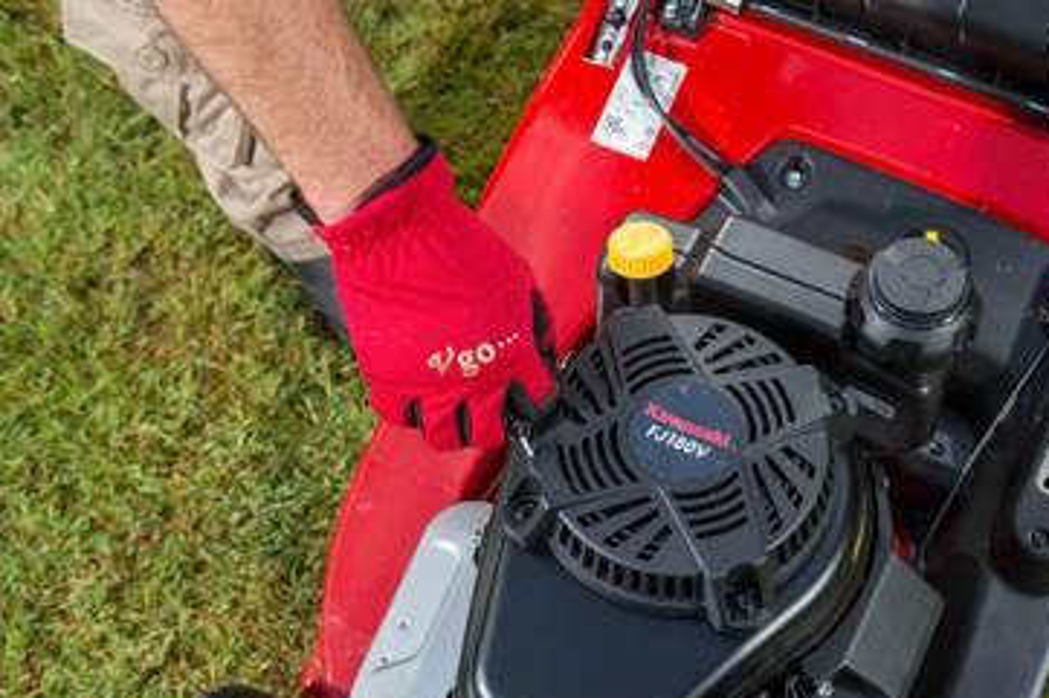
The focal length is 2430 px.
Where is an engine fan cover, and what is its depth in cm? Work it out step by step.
Position in the image: (682, 467)
Edges: (511, 516), (841, 421)
Apparent span = √((841 - 511)² + (516 - 421)²) = 343 px
Actual span ≈ 17.7 cm
Distance from the camera = focal length × actual span / apparent span = 2430 × 17.7 / 343 = 125.4 cm
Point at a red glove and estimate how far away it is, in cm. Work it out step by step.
Position in the image: (439, 311)
Edges: (386, 183), (494, 444)
Apparent span = √((494 - 386)² + (444 - 183)²) = 282 px
Actual span ≈ 15.7 cm
Distance from the camera = focal length × actual span / apparent span = 2430 × 15.7 / 282 = 135.3 cm
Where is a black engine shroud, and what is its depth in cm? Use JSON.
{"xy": [653, 557], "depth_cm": 122.9}
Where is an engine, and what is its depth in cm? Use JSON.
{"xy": [751, 557], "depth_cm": 122.9}
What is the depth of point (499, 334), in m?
1.36
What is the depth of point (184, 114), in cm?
171.9
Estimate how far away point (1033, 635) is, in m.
1.39
